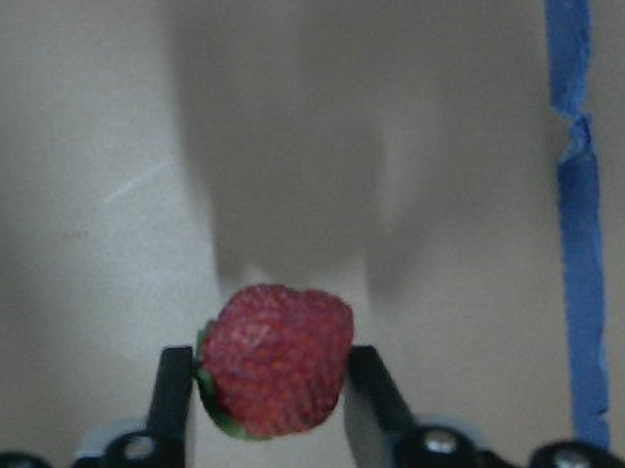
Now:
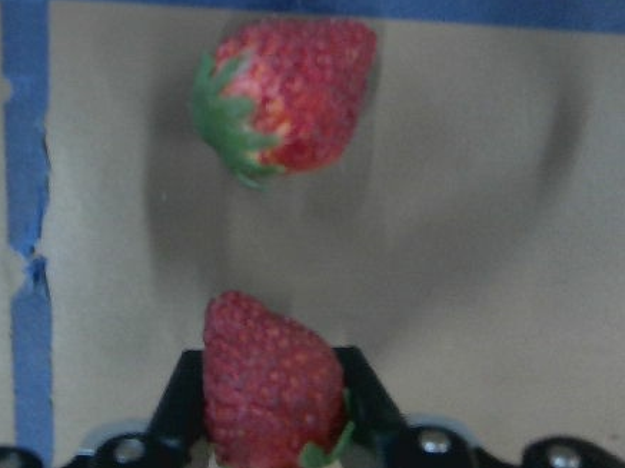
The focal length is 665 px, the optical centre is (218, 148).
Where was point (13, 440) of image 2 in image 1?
[565, 308]
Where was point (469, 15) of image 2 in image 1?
out of view
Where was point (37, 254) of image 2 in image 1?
[582, 111]
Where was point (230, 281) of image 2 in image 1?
out of view
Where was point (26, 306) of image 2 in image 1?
[573, 167]
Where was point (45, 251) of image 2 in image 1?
[589, 108]
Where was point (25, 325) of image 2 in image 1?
[572, 186]
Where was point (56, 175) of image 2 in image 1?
[597, 24]
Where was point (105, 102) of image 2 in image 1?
out of view
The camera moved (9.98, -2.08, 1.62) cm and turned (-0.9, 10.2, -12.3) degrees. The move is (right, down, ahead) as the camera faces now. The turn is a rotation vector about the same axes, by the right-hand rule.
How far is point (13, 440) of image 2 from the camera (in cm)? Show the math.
Match in image 1: (565, 308)
Lens distortion: small
With the camera's turn undone = (565, 308) rotated by (0.9, -10.2, 12.3) degrees = (389, 340)
Shift in x = 389 - 13 = 376 px
Pixels from centre = 389 - 218 = 171 px
Depth = (focal length * move right - pixels from centre * move ahead) / shift = (665 * 9.98 - 171 * 1.62) / 376 = (6636.7 - 277.02) / 376 = 6359.68 / 376 = 16.9 cm
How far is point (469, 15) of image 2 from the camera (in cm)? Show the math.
Match in image 1: out of view, so can't triangulate
Estimated depth ≈ 14.2 cm
